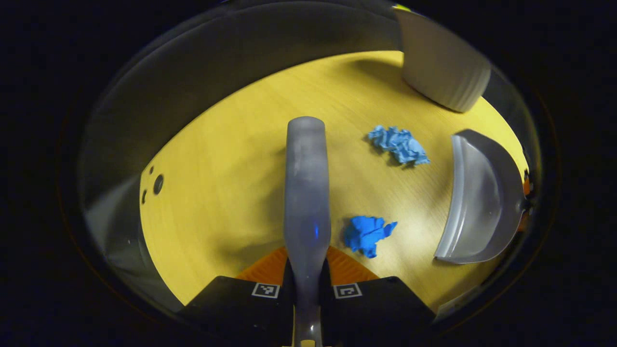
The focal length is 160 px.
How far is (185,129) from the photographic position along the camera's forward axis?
26.6 centimetres

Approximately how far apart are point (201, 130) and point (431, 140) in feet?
1.318

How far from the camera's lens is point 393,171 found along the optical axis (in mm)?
153

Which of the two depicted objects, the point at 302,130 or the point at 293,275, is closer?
the point at 293,275

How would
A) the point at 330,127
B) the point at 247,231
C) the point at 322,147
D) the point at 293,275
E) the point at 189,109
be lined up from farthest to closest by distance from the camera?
the point at 189,109 > the point at 330,127 > the point at 247,231 > the point at 322,147 > the point at 293,275

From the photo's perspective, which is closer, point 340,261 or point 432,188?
point 340,261

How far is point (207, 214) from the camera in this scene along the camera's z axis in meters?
0.171

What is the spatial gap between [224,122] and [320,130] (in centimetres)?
20.3

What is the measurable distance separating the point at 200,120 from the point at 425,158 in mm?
410

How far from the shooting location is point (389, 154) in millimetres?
163

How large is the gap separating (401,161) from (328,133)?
0.096 metres

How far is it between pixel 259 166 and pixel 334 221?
0.375 ft

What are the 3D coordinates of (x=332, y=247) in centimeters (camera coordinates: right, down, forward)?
(2.3, 7.5, 12.8)

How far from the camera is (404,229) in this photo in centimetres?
13.0

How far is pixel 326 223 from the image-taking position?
105 millimetres

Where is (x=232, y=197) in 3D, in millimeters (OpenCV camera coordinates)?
(-94, 30, 173)

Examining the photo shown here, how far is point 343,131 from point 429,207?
0.149 meters

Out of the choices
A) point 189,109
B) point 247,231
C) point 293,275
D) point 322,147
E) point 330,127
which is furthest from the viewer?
point 189,109

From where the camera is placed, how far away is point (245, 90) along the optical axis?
10.63 inches

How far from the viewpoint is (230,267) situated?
140 millimetres

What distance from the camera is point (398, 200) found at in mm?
141

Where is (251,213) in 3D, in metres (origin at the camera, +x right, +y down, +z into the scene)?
(-0.063, 0.047, 0.162)
